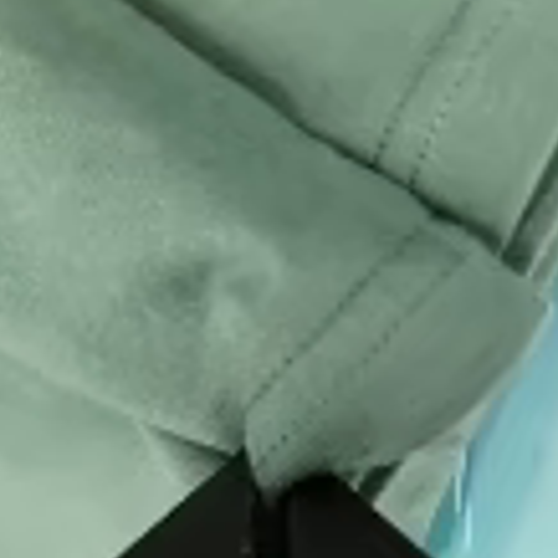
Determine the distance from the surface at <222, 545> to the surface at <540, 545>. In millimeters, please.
~116 millimeters

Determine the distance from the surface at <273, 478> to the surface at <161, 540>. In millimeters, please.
~23 millimeters

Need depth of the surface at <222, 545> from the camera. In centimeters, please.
~13.1 centimeters

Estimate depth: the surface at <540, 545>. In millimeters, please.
~230 millimeters

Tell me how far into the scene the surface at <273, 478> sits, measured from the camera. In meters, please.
~0.153 meters

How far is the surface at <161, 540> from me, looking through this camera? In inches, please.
~5.3 inches

